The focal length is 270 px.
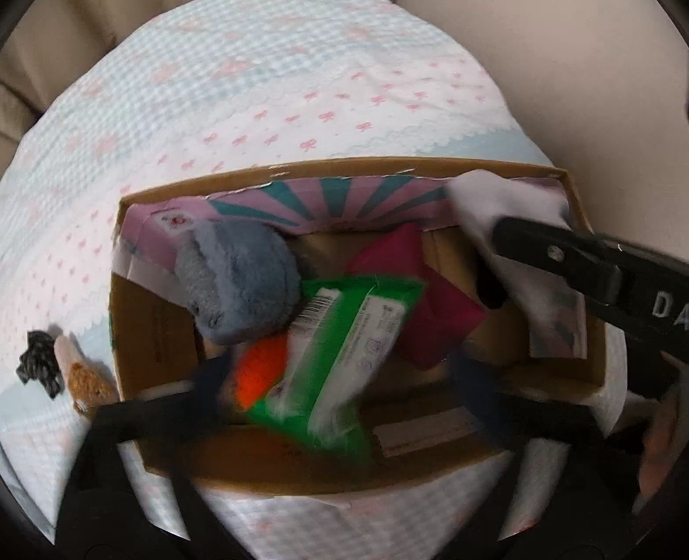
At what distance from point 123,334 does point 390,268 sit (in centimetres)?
17.4

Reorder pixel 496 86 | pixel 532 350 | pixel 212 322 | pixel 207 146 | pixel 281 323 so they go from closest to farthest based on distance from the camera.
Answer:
pixel 212 322, pixel 281 323, pixel 532 350, pixel 207 146, pixel 496 86

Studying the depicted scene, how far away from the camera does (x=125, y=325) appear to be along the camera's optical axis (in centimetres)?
12.2

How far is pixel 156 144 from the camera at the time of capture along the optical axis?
22.9cm

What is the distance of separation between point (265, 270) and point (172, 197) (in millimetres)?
72

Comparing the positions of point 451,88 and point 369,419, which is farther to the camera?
point 451,88

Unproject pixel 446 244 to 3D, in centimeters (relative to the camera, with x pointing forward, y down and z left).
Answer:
(21.8, -2.9, -8.7)

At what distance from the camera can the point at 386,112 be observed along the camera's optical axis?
0.242 m

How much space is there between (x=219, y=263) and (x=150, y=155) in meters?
0.227

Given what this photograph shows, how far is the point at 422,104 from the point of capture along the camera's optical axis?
9.72 inches

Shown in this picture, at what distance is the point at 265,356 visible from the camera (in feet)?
0.518

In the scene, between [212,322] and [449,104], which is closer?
[212,322]

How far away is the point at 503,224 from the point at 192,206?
6.55 inches

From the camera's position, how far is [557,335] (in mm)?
159

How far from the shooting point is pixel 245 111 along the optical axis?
0.239 metres

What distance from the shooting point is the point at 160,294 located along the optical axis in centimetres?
15.8

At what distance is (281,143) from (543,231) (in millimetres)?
235

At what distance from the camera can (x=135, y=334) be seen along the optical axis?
130 mm

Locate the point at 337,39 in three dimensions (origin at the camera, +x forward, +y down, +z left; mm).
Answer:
(261, -326, 9)

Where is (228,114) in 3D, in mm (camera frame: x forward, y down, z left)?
(238, -179, 128)

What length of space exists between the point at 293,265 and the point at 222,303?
0.048 m

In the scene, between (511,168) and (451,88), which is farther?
(451,88)

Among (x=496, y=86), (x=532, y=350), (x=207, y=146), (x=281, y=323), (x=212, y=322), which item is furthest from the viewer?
(x=496, y=86)
